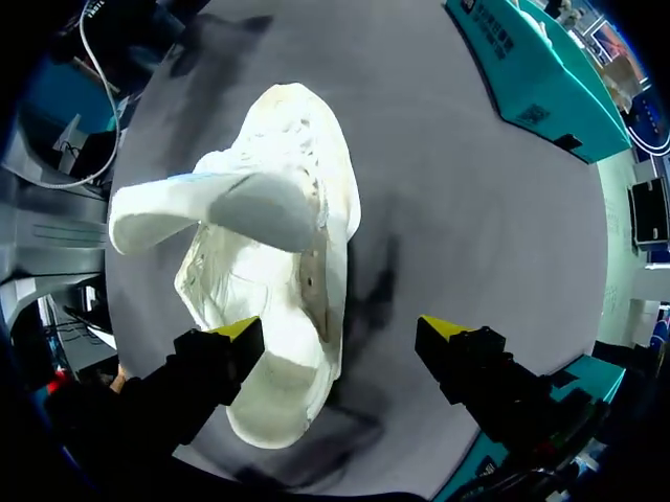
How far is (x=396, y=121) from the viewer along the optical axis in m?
0.21

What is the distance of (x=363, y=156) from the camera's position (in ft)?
0.69

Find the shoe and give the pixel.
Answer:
(282, 260)

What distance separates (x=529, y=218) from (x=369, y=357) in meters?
0.26

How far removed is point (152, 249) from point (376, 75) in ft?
1.17

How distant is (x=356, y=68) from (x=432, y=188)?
0.592ft

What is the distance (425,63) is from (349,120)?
163 millimetres

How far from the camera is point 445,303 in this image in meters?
0.20

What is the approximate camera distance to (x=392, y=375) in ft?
0.65

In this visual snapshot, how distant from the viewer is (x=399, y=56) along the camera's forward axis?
21.9 centimetres

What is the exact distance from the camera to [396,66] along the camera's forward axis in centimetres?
21.8

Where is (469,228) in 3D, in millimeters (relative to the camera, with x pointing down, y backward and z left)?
(-12, -206, -138)

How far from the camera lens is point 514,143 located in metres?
0.21

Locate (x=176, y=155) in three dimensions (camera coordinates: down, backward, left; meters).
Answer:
(-0.110, -0.214, 0.211)

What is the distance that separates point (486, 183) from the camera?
20.8cm
